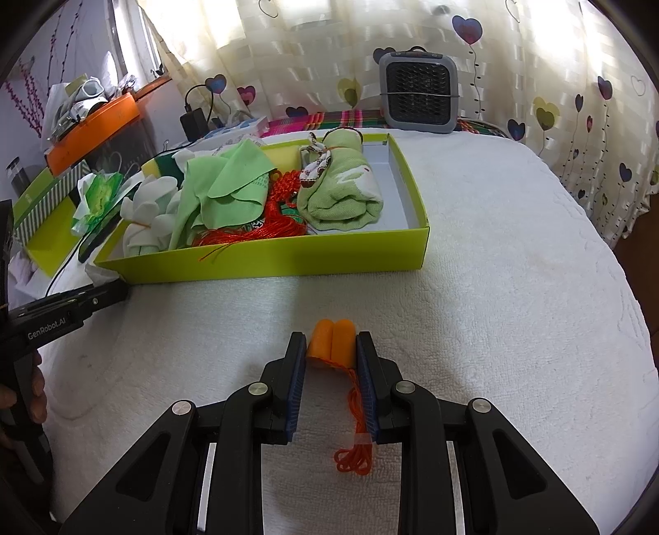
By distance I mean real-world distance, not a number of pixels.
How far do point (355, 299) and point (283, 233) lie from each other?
5.5cm

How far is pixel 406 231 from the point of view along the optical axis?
12.3 cm

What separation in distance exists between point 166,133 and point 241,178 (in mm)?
571

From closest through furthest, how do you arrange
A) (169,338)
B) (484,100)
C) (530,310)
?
(530,310)
(169,338)
(484,100)

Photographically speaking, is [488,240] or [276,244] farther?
[488,240]

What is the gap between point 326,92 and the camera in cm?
41.0

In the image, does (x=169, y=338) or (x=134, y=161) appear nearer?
(x=169, y=338)

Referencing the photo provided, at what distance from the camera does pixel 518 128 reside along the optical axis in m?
0.324

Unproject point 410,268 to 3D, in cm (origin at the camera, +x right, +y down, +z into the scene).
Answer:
(4.9, -0.5, 14.5)

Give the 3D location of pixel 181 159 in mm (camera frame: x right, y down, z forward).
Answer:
(-155, -124, 215)

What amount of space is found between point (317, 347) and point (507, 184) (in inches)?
9.61

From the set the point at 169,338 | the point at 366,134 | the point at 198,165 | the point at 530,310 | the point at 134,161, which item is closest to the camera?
the point at 530,310

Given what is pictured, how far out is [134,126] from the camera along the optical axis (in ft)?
1.370

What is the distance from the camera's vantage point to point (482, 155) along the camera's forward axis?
239 mm

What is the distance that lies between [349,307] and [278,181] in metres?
0.115

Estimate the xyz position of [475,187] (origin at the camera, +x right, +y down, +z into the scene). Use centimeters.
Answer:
(14.0, -8.5, 20.0)

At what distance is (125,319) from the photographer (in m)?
0.158

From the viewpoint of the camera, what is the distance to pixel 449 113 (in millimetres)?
277

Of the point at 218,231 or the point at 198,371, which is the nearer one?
the point at 198,371

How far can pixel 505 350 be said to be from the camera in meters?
0.107

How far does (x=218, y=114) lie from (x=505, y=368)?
0.643 m

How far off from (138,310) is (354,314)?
17.0 centimetres

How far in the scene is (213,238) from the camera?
0.565 feet
